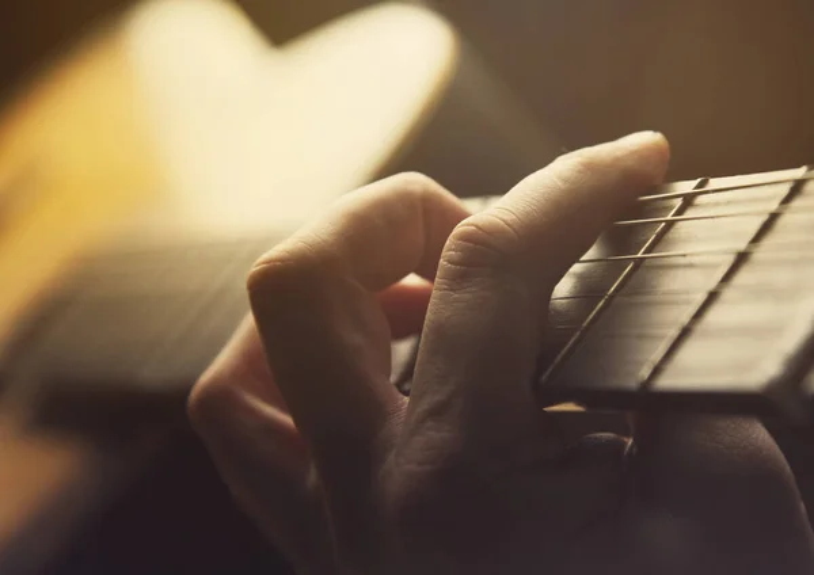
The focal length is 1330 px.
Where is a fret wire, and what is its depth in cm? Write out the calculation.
Pixel: (711, 294)
Opposite edges: (638, 387), (806, 167)
Apparent size = sqrt((806 - 638)^2 + (387 - 167)^2) = 277 px
Real size: about 4.5 cm
Depth = focal length * real size / apparent size = 1330 * 4.5 / 277 = 21.6 cm
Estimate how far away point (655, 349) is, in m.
0.218
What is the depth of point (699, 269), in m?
0.229
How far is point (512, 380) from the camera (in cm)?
22.7
